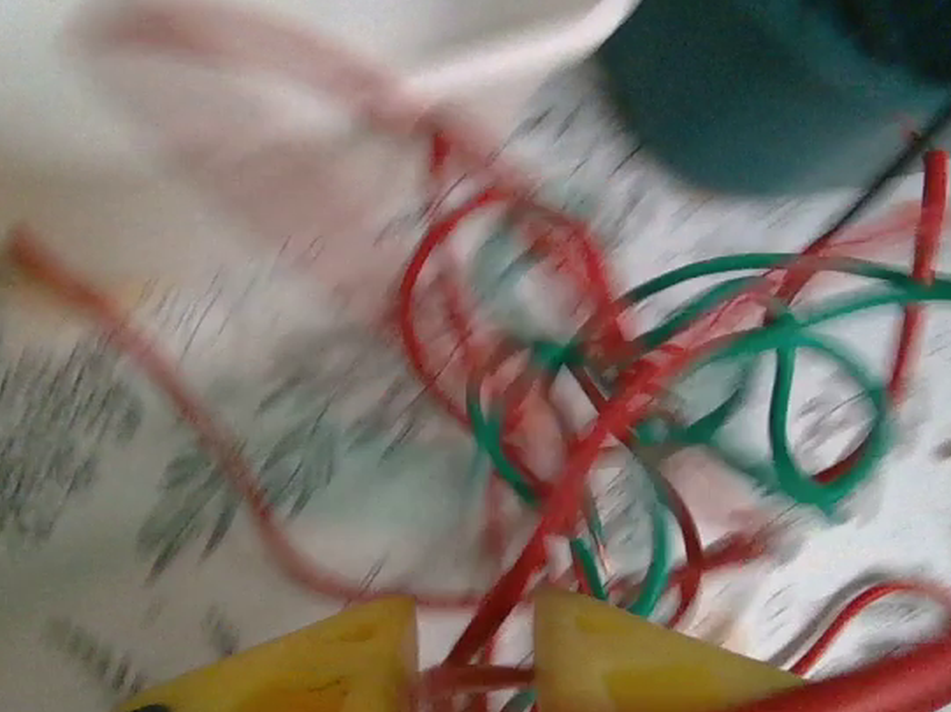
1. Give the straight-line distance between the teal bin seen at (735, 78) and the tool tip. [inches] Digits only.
6.0
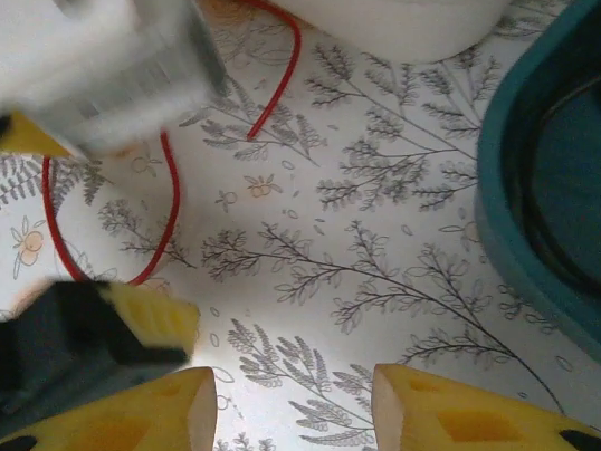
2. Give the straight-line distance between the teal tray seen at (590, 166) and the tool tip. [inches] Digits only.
6.1
